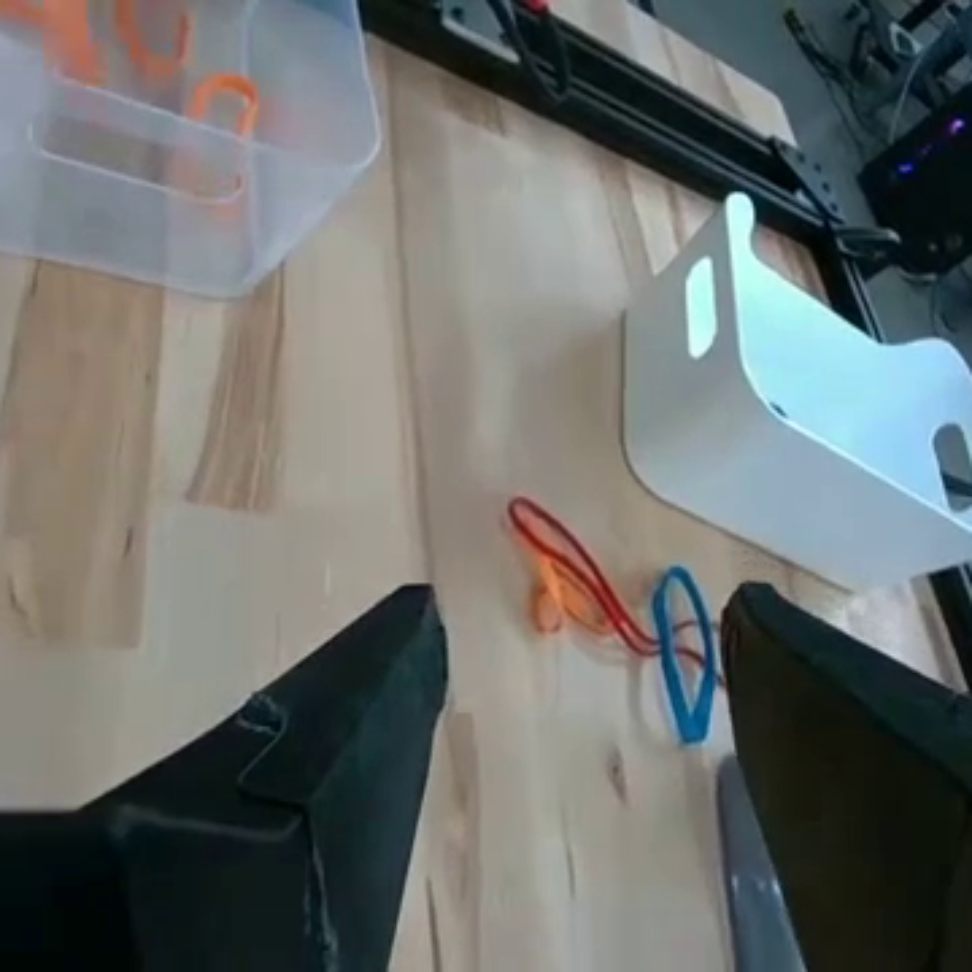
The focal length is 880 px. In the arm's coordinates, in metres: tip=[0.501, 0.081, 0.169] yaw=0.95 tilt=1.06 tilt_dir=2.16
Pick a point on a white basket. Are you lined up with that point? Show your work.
White basket: pixel (784, 419)
Going straight down, the gripper lands at: (201, 863)
Gap right in the image: about 0.175 m
Gap up in the image: about 0.172 m
Image right, in the arm's axes = (cos(yaw), sin(yaw)) = (cos(0.95), sin(0.95)) = (0.582, 0.813)
Image up, in the arm's axes = (-sin(yaw), cos(yaw)) = (-0.813, 0.582)
Move = gap right * image right + gap up * image up = 0.175 * (0.582, 0.813) + 0.172 * (-0.813, 0.582) = (-0.038, 0.242) m
Goal = tip + move = (0.501, 0.081) + (-0.038, 0.242) = (0.463, 0.323) m
Length of the move = sqrt((-0.038)^2 + 0.242^2) = 0.245 m
Lined up (within 0.02 m)? 0.245 >= 0.02, so no
